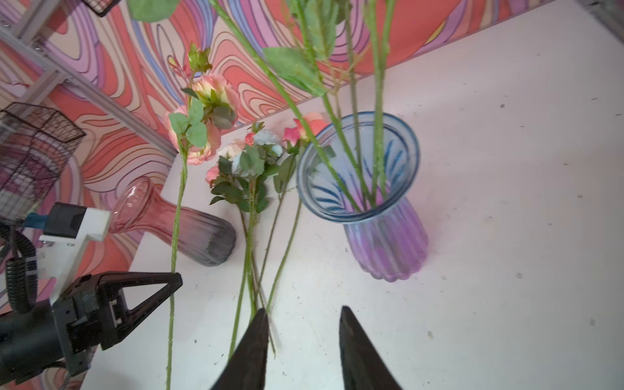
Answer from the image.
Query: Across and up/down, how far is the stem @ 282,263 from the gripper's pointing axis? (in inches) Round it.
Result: Left by 1 in, then down by 8 in.
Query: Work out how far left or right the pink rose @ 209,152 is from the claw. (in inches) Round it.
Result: Left by 5 in.
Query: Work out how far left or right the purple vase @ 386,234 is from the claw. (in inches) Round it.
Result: Right by 3 in.
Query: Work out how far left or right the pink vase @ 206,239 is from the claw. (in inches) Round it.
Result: Left by 7 in.
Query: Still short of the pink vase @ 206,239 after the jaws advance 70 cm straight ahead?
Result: No.
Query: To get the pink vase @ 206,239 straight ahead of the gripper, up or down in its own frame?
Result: Down.
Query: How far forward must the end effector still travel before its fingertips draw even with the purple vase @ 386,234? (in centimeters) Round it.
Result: Roughly 11 cm.
